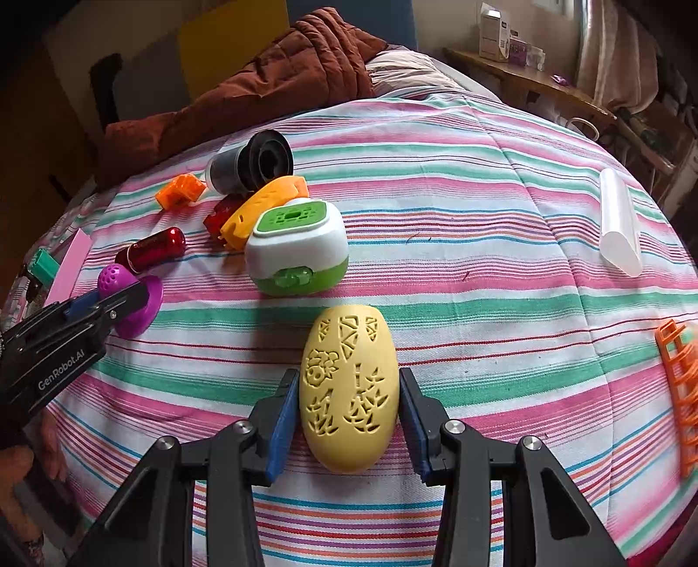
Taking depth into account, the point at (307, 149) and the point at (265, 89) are 6.5 inches apart.
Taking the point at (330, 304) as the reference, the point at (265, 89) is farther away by 4.9 inches.
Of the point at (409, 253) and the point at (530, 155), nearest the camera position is the point at (409, 253).
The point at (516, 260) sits 5.9 inches from the camera.
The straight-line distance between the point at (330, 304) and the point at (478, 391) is 3.5 inches.
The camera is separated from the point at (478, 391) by 4.5 inches.
